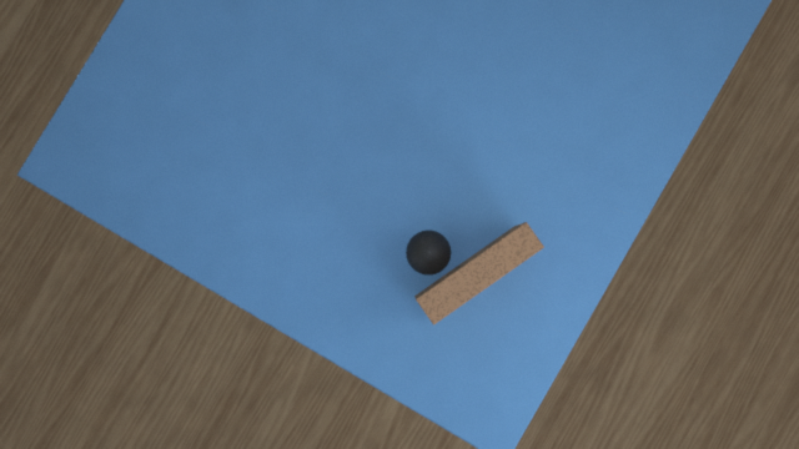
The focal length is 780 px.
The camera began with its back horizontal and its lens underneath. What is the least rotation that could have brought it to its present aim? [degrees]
3 deg
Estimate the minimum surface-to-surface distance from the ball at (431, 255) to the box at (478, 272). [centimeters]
0.7cm
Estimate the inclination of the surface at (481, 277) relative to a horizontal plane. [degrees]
0 deg
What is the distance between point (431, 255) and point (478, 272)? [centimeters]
7.4cm
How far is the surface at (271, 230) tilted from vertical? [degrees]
90 deg
